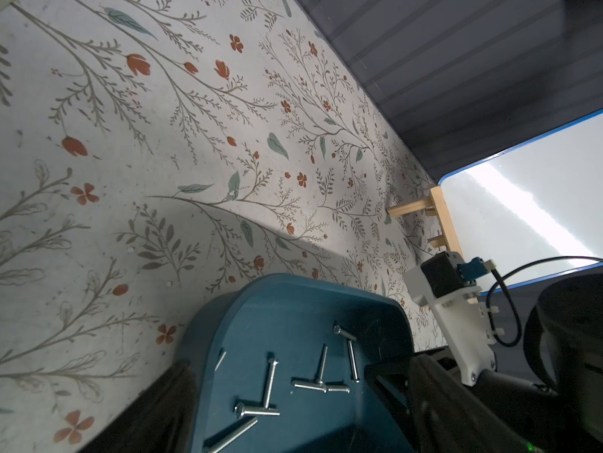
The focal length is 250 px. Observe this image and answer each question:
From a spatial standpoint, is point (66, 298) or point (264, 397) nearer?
point (66, 298)

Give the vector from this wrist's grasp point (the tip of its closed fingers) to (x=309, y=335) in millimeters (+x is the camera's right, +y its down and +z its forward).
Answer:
(9, 49, 151)

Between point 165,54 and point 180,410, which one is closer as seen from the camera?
point 180,410

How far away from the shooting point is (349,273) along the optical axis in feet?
1.054

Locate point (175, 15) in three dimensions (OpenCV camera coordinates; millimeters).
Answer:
(-102, -159, 203)

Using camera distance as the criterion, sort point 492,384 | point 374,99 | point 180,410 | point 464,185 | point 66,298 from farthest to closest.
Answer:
point 374,99 → point 464,185 → point 492,384 → point 66,298 → point 180,410

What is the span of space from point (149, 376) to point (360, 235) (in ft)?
0.917

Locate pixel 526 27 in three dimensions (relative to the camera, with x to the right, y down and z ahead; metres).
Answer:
(0.334, -0.276, 0.379)

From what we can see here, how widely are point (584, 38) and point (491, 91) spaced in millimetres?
118

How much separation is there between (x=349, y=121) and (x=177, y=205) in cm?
30.0

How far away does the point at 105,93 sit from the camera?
15.8cm

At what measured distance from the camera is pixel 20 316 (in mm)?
117

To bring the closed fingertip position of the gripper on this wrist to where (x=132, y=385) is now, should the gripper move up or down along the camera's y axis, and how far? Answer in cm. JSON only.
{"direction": "down", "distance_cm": 3.5}

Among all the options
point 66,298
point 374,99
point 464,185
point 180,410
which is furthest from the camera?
point 374,99

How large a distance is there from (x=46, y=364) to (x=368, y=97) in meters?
0.514

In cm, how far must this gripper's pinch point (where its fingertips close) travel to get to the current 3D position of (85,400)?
12.0

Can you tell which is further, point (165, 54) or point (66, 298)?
point (165, 54)

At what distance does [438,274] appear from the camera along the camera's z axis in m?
0.210

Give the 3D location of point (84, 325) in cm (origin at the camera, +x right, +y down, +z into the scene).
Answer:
(-11.5, 4.9, 13.3)

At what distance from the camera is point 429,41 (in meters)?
0.409

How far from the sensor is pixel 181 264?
0.174 metres

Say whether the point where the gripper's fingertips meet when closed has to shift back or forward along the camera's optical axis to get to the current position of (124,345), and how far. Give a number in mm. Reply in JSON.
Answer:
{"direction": "forward", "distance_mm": 49}

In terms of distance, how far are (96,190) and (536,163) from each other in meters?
0.504

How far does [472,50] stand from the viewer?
1.360 ft

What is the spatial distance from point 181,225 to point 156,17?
0.494 ft

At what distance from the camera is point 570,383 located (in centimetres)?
13.3

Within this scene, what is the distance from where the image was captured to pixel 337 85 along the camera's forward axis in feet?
1.261
